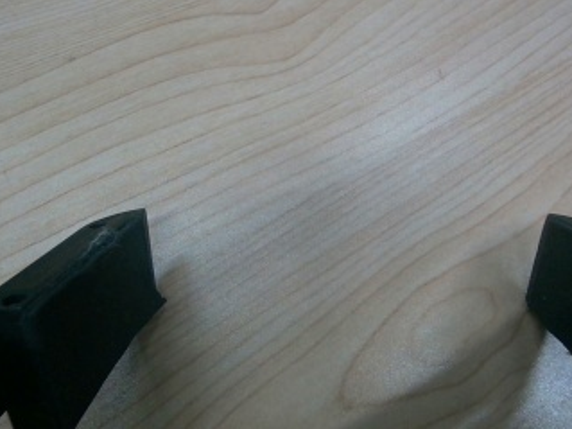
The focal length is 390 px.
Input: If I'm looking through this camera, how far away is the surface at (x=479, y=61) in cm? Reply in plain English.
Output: That's 12.6 cm.
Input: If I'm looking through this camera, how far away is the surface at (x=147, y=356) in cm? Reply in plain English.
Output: Around 9.2 cm.
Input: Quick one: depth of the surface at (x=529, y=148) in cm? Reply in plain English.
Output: Close to 11.1 cm.
